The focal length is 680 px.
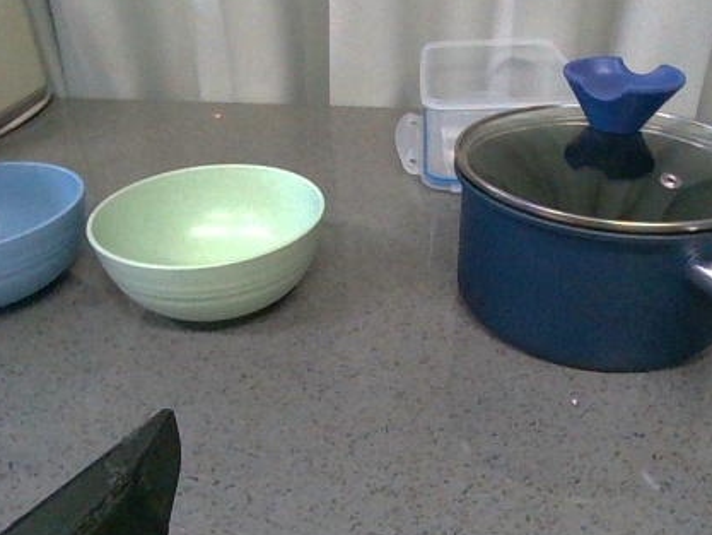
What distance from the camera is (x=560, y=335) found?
0.340 m

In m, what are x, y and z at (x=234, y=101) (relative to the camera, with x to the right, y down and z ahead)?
(-0.135, -0.185, 0.768)

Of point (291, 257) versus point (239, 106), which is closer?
point (291, 257)

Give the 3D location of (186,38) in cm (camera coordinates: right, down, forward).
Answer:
(-18.4, -25.0, 75.4)

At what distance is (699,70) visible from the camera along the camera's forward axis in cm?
67.9

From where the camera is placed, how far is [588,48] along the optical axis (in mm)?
700

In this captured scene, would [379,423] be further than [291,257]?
No

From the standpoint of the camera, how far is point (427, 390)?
1.108ft

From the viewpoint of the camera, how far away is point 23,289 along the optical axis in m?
0.394

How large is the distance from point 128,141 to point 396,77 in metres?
0.285

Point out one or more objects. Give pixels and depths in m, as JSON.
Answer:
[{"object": "dark blue pot", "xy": [612, 269], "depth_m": 0.309}, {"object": "blue knob", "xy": [624, 89], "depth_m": 0.333}]

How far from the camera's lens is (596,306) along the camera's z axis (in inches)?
12.71

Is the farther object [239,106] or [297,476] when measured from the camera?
[239,106]

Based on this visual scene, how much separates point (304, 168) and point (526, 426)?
1.146ft

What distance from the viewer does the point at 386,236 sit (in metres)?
0.482

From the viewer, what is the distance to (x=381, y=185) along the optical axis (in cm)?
56.3

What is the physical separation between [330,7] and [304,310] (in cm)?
42.6

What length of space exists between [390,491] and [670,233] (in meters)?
0.166
